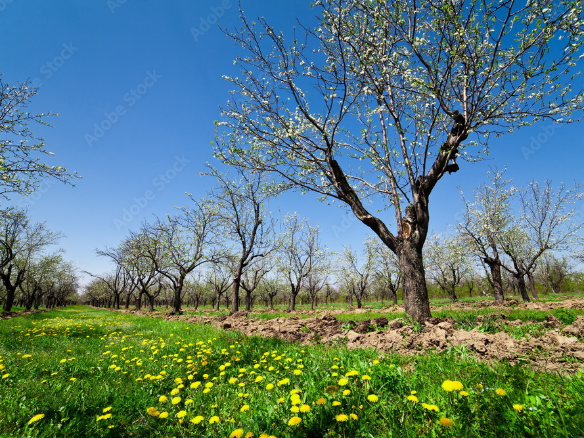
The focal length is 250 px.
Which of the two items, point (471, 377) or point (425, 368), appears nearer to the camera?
point (471, 377)

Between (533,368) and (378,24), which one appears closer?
(533,368)

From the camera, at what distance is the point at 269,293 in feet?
180

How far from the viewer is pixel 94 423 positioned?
2.70m

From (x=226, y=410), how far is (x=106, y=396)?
5.73 feet

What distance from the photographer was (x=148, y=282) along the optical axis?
96.0ft

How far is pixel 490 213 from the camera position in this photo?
71.8ft

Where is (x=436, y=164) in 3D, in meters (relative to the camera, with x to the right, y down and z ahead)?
(4.08, -1.53, 7.06)

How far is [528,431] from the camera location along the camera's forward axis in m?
1.80

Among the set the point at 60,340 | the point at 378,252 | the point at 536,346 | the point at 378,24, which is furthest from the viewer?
the point at 378,252

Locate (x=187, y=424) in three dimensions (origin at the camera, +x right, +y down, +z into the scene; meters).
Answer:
(-1.14, 2.25, 2.77)

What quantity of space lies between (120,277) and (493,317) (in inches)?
2066

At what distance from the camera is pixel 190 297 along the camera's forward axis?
235 feet

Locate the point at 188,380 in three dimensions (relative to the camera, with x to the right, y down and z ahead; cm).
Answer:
(-164, 258, 406)

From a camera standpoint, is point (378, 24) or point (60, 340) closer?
point (378, 24)

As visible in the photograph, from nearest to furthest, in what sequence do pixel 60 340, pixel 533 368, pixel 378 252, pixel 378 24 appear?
pixel 533 368
pixel 378 24
pixel 60 340
pixel 378 252

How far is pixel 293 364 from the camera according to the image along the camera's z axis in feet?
12.9

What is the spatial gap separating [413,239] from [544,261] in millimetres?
65603

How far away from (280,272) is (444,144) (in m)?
37.2

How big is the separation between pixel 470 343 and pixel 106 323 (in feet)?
48.6

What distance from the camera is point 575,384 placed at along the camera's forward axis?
2396 mm

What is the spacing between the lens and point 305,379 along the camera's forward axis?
339 centimetres

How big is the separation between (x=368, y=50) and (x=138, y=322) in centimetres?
1521
